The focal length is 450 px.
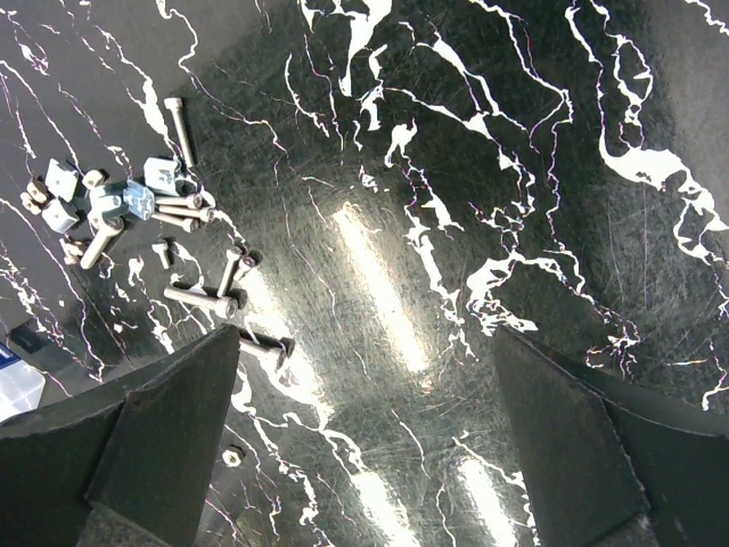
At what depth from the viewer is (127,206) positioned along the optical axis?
0.261 metres

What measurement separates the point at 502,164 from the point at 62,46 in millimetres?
242

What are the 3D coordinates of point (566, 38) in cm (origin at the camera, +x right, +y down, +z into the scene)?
(7.7, -9.4, 17.2)

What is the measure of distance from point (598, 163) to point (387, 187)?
0.092 metres

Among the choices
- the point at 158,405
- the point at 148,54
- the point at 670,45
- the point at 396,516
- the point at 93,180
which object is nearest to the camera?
the point at 158,405

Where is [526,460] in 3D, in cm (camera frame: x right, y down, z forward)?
(4.2, 4.9, 11.8)

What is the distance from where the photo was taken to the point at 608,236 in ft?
0.638

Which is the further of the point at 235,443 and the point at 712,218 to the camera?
the point at 235,443

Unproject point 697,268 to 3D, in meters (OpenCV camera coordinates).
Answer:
(0.141, -0.004, 0.189)

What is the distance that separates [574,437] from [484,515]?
21.9 cm

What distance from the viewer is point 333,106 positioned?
20.9 centimetres

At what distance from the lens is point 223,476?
335 mm

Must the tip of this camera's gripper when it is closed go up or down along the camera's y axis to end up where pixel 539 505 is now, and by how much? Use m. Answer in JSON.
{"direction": "down", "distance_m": 0.037}

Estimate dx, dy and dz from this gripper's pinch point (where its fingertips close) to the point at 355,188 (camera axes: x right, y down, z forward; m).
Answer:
(-0.005, -0.064, 0.071)

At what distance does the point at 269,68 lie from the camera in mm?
211

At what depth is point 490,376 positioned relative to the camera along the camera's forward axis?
0.237m

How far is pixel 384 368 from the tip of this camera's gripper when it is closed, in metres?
0.111

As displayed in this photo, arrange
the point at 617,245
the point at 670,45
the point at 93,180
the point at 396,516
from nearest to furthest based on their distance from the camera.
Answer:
1. the point at 670,45
2. the point at 617,245
3. the point at 93,180
4. the point at 396,516

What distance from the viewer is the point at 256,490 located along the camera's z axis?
0.329 meters

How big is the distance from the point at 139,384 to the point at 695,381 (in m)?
0.232

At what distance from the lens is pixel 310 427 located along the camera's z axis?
290mm

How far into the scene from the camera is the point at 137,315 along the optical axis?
0.298 metres

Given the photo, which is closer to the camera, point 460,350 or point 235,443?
point 460,350

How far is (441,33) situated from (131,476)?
0.616 feet

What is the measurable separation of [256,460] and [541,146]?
273 millimetres

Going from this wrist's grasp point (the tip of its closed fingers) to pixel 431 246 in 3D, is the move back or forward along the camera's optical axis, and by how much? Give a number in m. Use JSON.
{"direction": "forward", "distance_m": 0.071}

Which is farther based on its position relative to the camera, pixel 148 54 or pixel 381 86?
pixel 148 54
